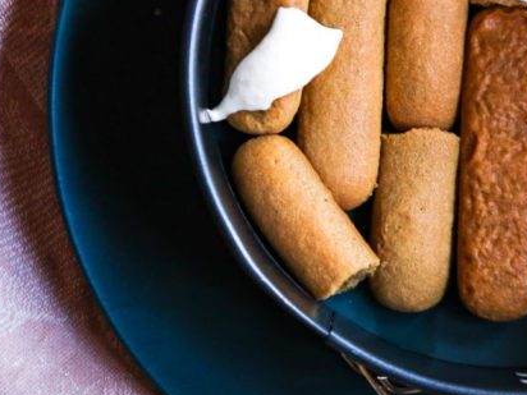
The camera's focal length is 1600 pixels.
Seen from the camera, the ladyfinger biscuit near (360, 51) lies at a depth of 49.3 cm.
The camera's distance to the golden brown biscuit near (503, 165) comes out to 49.8 cm.
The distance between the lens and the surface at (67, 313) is 50.8 cm.
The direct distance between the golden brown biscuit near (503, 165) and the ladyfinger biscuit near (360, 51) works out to 5.7 cm.
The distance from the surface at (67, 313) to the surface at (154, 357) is 3.7 cm.
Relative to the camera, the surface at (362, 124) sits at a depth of 49.5 cm.
